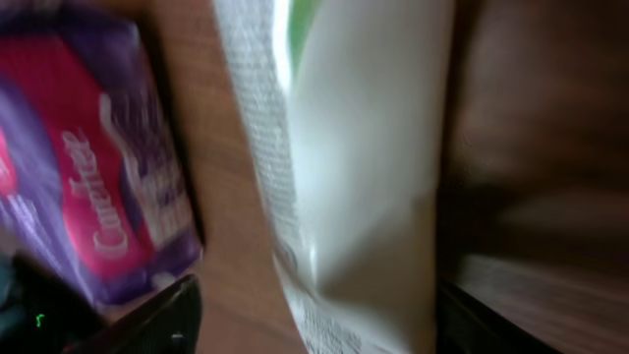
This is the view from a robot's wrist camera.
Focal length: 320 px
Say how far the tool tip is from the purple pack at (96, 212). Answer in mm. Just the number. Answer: 88
